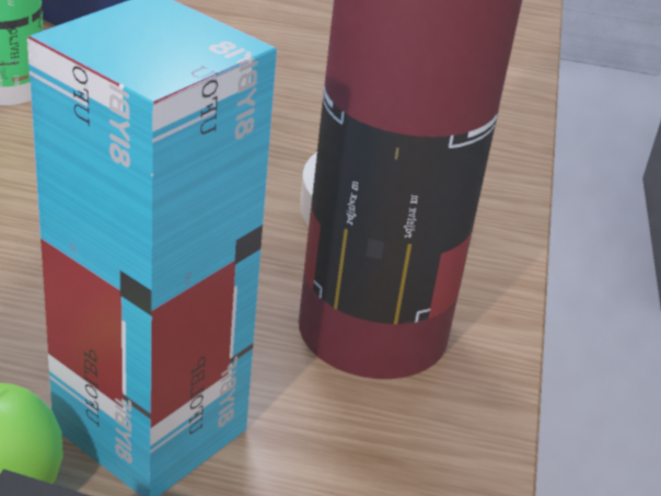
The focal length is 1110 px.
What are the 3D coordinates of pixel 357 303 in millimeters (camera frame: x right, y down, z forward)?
(14, 29, 587)

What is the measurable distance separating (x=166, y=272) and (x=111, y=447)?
0.392 feet

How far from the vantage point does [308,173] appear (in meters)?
0.732

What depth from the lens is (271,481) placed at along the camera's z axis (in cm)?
54.7

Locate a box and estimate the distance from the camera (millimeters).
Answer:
[150,230], 434 millimeters

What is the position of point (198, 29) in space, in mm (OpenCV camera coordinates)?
(-54, -89, 452)

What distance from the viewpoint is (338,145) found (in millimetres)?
546

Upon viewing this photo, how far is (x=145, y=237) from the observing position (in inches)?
17.23

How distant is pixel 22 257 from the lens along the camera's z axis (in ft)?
2.193

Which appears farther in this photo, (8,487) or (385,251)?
(385,251)

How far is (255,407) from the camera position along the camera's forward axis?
586 mm

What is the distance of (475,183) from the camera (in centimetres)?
56.0

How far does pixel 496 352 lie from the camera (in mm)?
643

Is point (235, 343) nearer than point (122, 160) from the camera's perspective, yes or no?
No

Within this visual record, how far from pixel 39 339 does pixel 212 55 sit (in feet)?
0.807

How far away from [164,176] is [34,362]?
0.216m

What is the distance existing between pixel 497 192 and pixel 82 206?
15.47 inches
